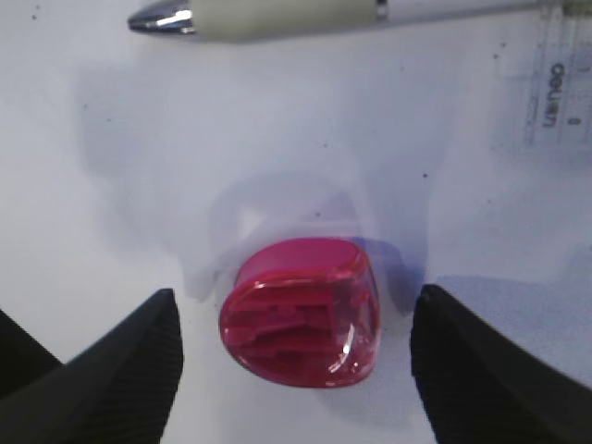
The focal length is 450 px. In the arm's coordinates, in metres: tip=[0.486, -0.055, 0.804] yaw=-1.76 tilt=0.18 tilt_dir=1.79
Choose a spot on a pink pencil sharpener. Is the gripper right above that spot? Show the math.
Pink pencil sharpener: pixel (301, 312)
Spot straight below the gripper: (293, 299)
Offset right in the image ≈ 0.003 m
Offset up in the image ≈ 0.003 m
Image right, in the arm's axes = (cos(yaw), sin(yaw)) = (cos(-1.76), sin(-1.76)) = (-0.188, -0.982)
Image up, in the arm's axes = (-sin(yaw), cos(yaw)) = (0.982, -0.188)
Move = offset right · image right + offset up · image up = 0.003 · (-0.188, -0.982) + 0.003 · (0.982, -0.188) = (0.002, -0.004) m
Target = tip + move = (0.486, -0.055) + (0.002, -0.004) = (0.488, -0.059) m
Distance to move = √(0.002² + (-0.004)²) = 0.004 m
Lined up (within 0.02 m)? 0.004 < 0.02, so yes
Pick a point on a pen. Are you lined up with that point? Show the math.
Pen: pixel (278, 15)
Spot straight below the gripper: (293, 299)
Offset right in the image ≈ -0.005 m
Offset up in the image ≈ 0.069 m
Image right, in the arm's axes = (cos(yaw), sin(yaw)) = (cos(-1.76), sin(-1.76)) = (-0.188, -0.982)
Image up, in the arm's axes = (-sin(yaw), cos(yaw)) = (0.982, -0.188)
Move = offset right · image right + offset up · image up = -0.005 · (-0.188, -0.982) + 0.069 · (0.982, -0.188) = (0.069, -0.008) m
Target = tip + move = (0.486, -0.055) + (0.069, -0.008) = (0.555, -0.063) m
Distance to move = √(0.069² + (-0.008)²) = 0.069 m
Lined up (within 0.02 m)? 0.069 ≥ 0.02, so no
